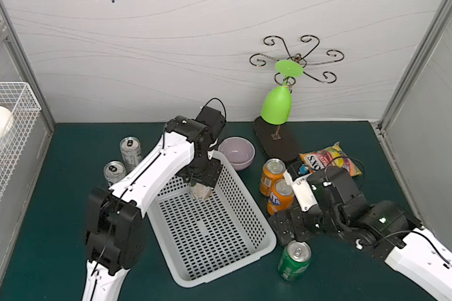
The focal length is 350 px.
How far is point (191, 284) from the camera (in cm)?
77.9
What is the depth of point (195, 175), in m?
0.835
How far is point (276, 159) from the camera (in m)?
0.996
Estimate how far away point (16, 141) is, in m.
0.722
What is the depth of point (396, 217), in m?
0.523
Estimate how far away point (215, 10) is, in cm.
95.6
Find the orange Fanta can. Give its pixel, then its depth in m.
(273, 169), 0.990 m
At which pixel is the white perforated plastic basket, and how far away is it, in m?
(207, 233), 0.967 m
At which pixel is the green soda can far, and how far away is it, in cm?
(295, 259), 81.2 cm
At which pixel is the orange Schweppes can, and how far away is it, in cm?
(279, 200), 93.8 cm
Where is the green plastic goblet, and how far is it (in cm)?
(275, 110), 100.6 cm
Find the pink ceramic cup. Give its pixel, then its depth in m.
(241, 152), 1.130 m
